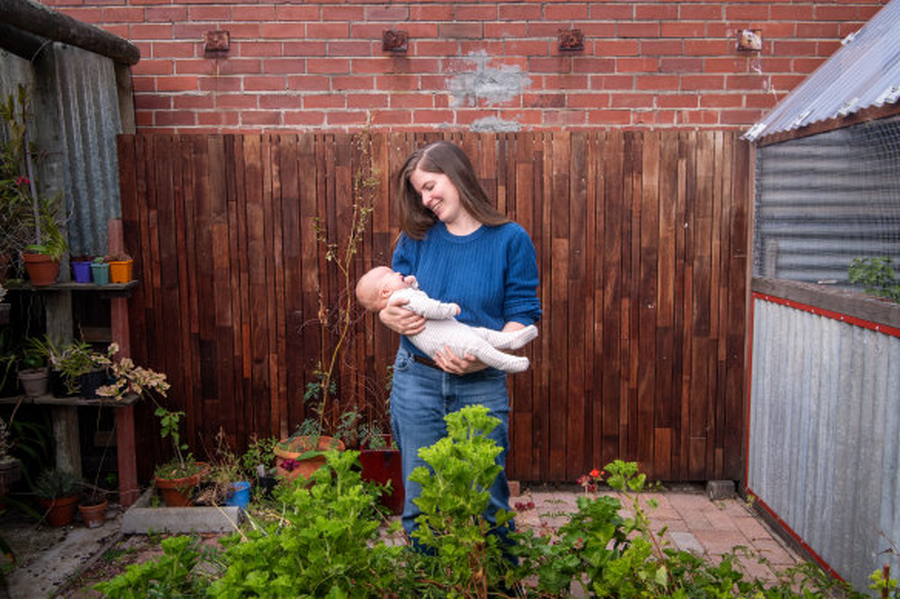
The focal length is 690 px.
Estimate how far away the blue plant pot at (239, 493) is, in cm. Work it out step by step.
Edges: (240, 481), (240, 509)
Real span ≈ 15.8 cm
Span in the image = 509 − 481 = 28 px
Depth = focal length × real span ÷ span in the image = 690 × 15.8 ÷ 28 = 389.4 cm
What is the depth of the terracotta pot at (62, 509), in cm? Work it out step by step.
Edges: (40, 501), (78, 501)
Real span ≈ 20.5 cm
Span in the image = 78 − 40 = 38 px
Depth = focal length × real span ÷ span in the image = 690 × 20.5 ÷ 38 = 372.2 cm
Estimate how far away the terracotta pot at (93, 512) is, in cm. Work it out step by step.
Edges: (78, 509), (107, 509)
Real span ≈ 15.9 cm
Span in the image = 107 − 78 = 29 px
Depth = focal length × real span ÷ span in the image = 690 × 15.9 ÷ 29 = 378.3 cm
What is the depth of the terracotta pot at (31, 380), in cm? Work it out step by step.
Edges: (33, 368), (33, 398)
Real span ≈ 15.9 cm
Span in the image = 398 − 368 = 30 px
Depth = focal length × real span ÷ span in the image = 690 × 15.9 ÷ 30 = 365.7 cm
